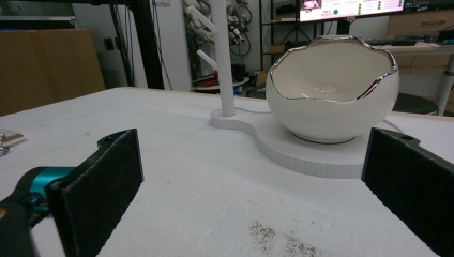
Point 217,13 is 15.4 cm above the table.
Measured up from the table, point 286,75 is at 7.4 cm.
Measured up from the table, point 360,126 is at 3.9 cm.
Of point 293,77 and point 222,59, point 293,77 is lower.
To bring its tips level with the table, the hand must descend 8.3 cm.
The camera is 13.5 cm above the table.
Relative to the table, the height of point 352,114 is 5.5 cm.
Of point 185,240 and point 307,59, point 307,59 is higher.
